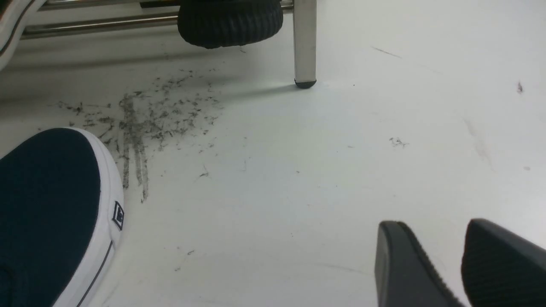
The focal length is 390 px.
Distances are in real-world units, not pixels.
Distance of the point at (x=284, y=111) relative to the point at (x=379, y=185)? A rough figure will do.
4 inches
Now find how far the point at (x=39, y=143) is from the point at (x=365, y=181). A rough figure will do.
10 inches
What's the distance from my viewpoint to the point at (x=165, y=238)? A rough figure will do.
10 inches
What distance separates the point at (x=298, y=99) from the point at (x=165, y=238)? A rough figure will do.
6 inches
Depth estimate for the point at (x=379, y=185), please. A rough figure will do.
11 inches
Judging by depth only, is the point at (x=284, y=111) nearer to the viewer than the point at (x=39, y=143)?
no
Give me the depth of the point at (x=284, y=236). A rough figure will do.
10 inches
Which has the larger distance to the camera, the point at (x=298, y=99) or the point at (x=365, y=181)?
the point at (x=298, y=99)
